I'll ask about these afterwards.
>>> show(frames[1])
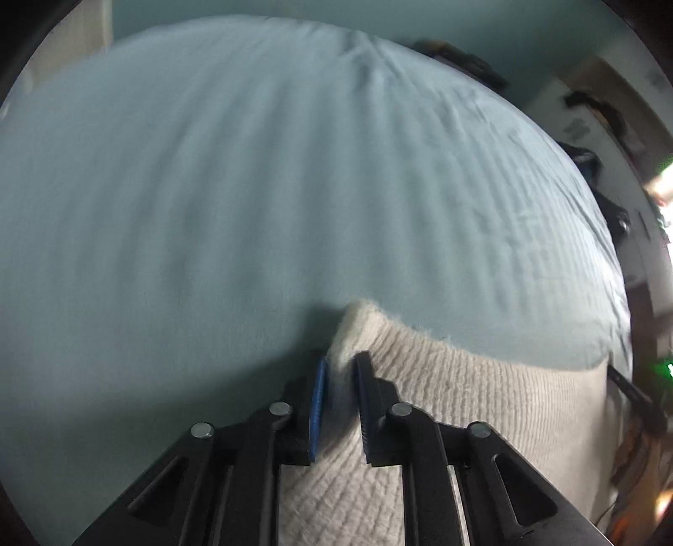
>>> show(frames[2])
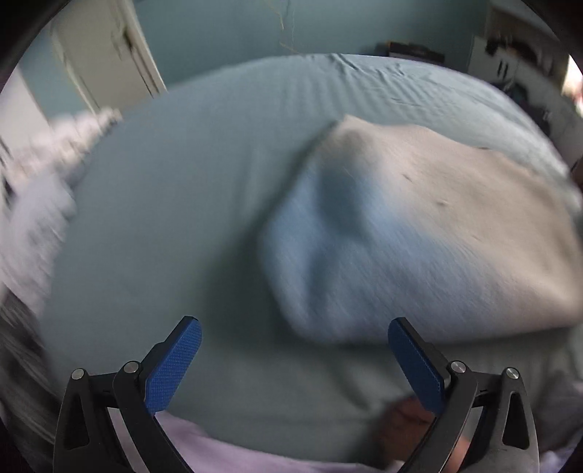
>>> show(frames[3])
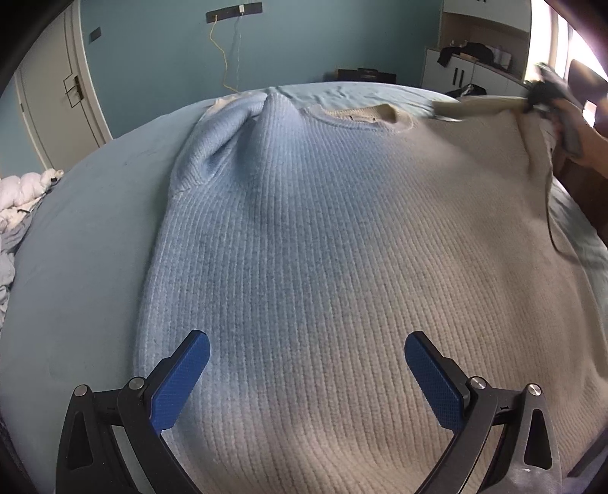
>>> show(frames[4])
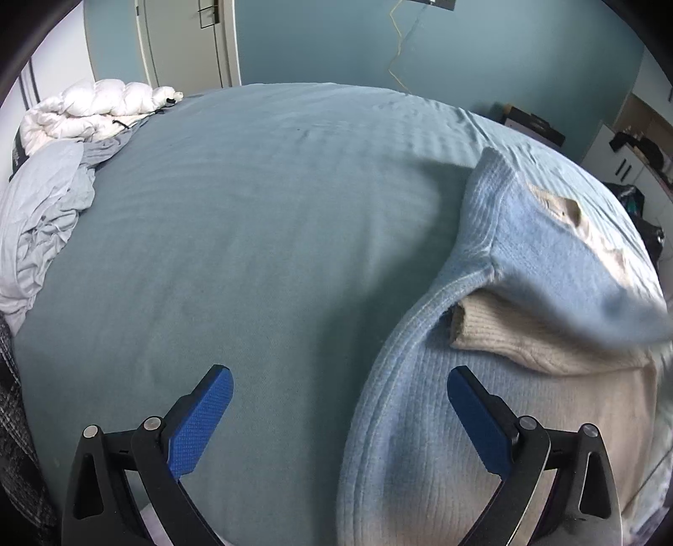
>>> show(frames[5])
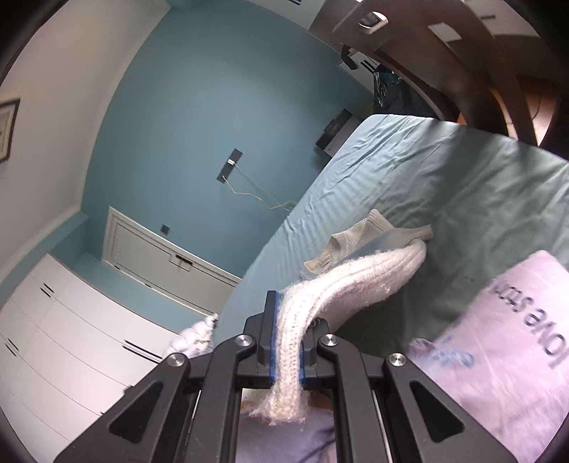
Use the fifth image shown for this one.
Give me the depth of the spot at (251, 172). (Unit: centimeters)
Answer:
178.2 centimeters.
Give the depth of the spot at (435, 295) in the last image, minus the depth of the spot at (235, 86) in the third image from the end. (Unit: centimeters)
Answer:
-88.8 centimeters.
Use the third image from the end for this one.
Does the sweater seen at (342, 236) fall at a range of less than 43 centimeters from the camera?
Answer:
Yes.
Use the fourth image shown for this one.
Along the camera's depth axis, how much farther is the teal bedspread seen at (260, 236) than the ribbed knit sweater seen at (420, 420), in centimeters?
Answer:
9.0 centimeters.
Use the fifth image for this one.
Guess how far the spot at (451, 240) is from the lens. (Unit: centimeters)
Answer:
29.6 centimeters.
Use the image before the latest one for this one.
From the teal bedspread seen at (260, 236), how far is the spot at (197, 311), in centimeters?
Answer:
10.7 centimeters.
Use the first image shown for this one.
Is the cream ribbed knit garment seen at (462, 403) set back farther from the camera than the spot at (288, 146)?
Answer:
No.
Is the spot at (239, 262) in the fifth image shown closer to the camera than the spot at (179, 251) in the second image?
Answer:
No.
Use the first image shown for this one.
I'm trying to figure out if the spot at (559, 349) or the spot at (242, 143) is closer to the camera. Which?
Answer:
The spot at (242, 143).
